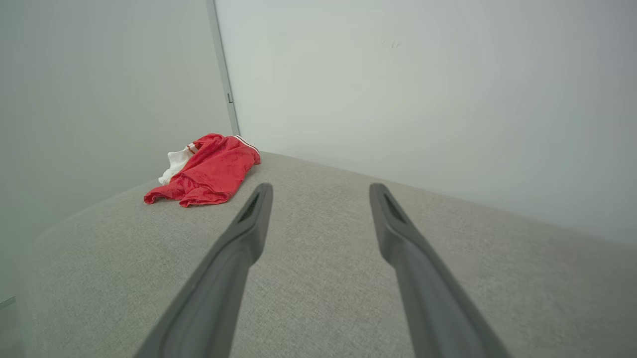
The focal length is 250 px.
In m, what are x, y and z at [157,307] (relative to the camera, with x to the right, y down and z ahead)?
(-0.168, 0.135, 0.245)

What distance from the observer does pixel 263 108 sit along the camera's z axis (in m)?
0.882

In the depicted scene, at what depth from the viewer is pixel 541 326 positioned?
19.9 cm

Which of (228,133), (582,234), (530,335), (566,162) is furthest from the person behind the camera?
(228,133)

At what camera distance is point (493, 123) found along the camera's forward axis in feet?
1.579

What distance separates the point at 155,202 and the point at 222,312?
0.451 meters

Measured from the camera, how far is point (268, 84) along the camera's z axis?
81.8 cm

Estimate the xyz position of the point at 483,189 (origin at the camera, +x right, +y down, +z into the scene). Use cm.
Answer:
(36.8, 2.6, 53.2)

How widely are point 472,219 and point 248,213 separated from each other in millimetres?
363

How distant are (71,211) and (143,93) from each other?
0.387 metres

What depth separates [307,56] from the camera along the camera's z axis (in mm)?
689

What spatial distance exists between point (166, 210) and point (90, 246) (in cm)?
11.1

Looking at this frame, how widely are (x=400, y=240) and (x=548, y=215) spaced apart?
0.596 metres

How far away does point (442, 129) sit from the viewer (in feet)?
1.785

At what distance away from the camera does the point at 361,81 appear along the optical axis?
0.621 m

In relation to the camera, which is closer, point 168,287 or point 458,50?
point 168,287

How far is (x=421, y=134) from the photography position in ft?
1.889

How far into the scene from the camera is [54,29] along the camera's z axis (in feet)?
1.721

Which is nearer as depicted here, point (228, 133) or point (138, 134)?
point (138, 134)

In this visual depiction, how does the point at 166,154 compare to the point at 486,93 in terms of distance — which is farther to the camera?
the point at 166,154

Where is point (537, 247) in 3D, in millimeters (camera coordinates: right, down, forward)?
(272, 87, 291)

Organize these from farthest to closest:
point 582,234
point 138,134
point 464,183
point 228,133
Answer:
point 228,133 > point 138,134 > point 464,183 > point 582,234

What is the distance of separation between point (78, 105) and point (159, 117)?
20.0 cm
